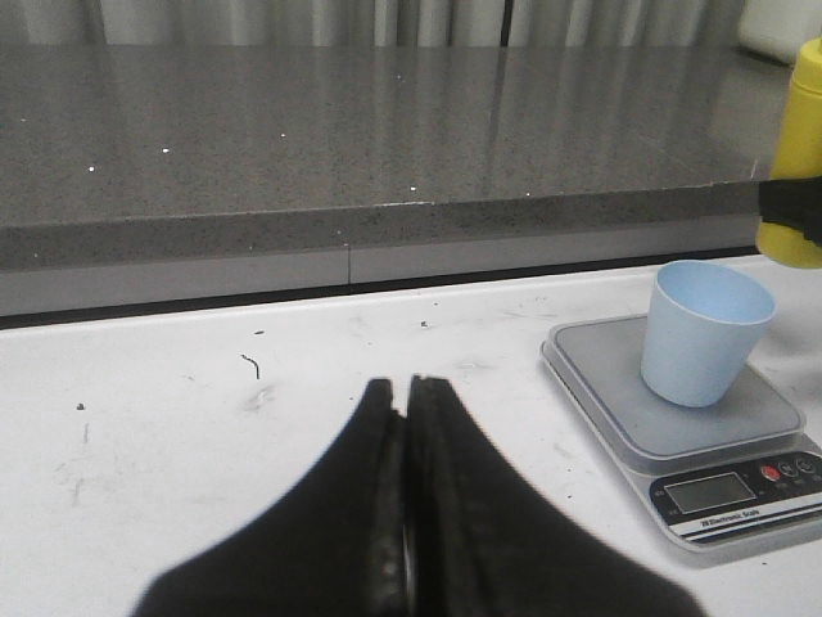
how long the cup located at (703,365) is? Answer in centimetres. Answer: 10.1 centimetres
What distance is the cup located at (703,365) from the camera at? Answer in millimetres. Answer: 414 millimetres
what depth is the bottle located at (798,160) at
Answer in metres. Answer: 0.454 metres
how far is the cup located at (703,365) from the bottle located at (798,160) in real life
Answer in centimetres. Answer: 17.0 centimetres
